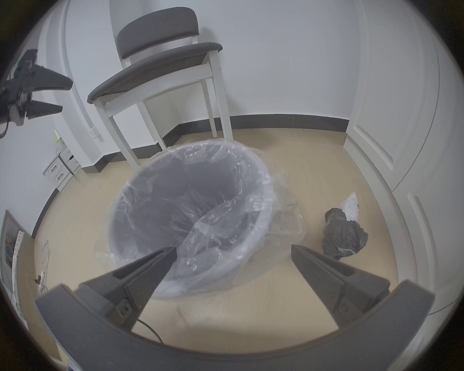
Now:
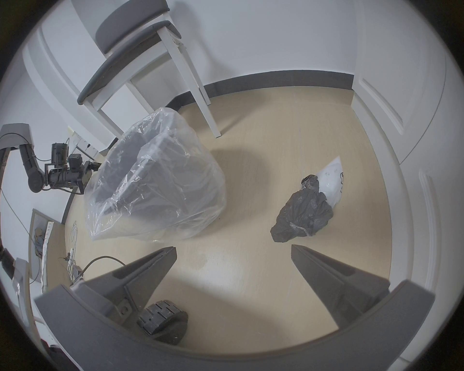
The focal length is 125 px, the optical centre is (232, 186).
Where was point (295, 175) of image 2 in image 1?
[316, 210]
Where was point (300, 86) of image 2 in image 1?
[299, 128]
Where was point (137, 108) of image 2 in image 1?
[139, 128]
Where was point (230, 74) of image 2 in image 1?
[239, 111]
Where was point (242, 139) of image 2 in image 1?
hidden
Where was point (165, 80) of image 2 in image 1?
[172, 106]
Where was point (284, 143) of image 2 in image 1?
[300, 181]
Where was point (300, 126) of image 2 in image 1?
[310, 166]
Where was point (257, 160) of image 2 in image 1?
hidden
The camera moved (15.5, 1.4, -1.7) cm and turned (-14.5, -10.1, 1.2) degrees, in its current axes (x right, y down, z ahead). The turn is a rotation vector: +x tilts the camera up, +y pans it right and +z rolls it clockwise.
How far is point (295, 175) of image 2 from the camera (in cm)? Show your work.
Same point in image 1: (316, 210)
Lens distortion: too large to triangulate
Depth ≈ 31.9 cm
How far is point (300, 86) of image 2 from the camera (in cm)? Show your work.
Same point in image 1: (299, 128)
Lens distortion: too large to triangulate
Depth ≈ 52.6 cm
